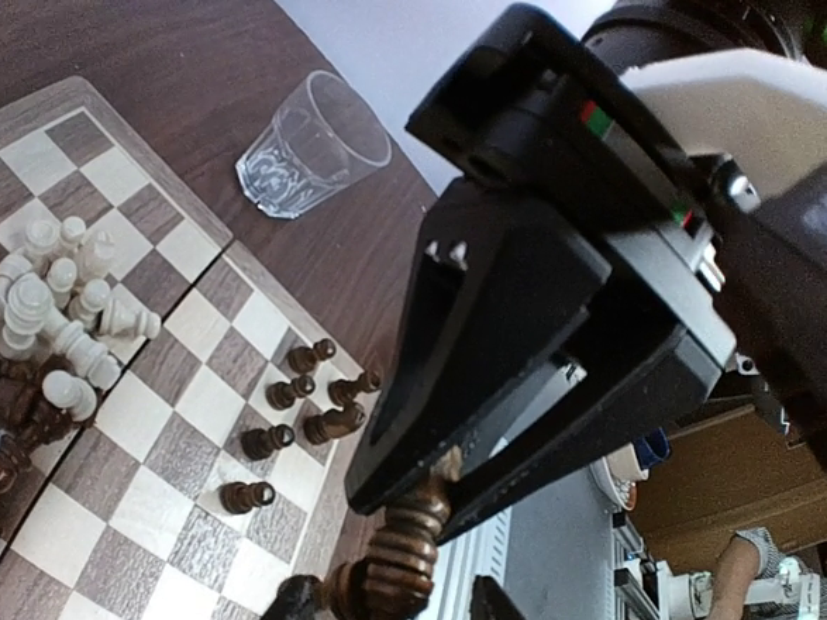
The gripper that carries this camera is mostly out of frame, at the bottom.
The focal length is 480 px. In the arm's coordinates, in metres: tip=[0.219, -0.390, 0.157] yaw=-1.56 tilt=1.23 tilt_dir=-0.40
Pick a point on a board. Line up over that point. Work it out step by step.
Board: pixel (120, 571)
Where the gripper would land: (394, 598)
Offset right in the image ~ -0.022 m
Offset up in the image ~ 0.007 m
Image right, in the arm's axes = (cos(yaw), sin(yaw)) = (cos(-1.56), sin(-1.56)) = (0.011, -1.000)
Image up, in the arm's axes = (-sin(yaw), cos(yaw)) = (1.000, 0.011)
Move = offset right * image right + offset up * image up = -0.022 * (0.011, -1.000) + 0.007 * (1.000, 0.011) = (0.007, 0.022) m
Goal = tip + move = (0.219, -0.390) + (0.007, 0.022) = (0.226, -0.368) m
Length of the move = sqrt(0.007**2 + 0.022**2) = 0.023 m
Lined up before the move (within 0.02 m)? 0.023 >= 0.02, so no
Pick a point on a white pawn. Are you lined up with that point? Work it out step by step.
White pawn: pixel (64, 391)
Where the gripper would land: (394, 598)
Offset right in the image ~ -0.067 m
Offset up in the image ~ 0.053 m
Image right, in the arm's axes = (cos(yaw), sin(yaw)) = (cos(-1.56), sin(-1.56)) = (0.011, -1.000)
Image up, in the arm's axes = (-sin(yaw), cos(yaw)) = (1.000, 0.011)
Move = offset right * image right + offset up * image up = -0.067 * (0.011, -1.000) + 0.053 * (1.000, 0.011) = (0.052, 0.068) m
Goal = tip + move = (0.219, -0.390) + (0.052, 0.068) = (0.271, -0.322) m
Length of the move = sqrt(0.052**2 + 0.068**2) = 0.086 m
Lined up (within 0.02 m)? 0.086 >= 0.02, so no
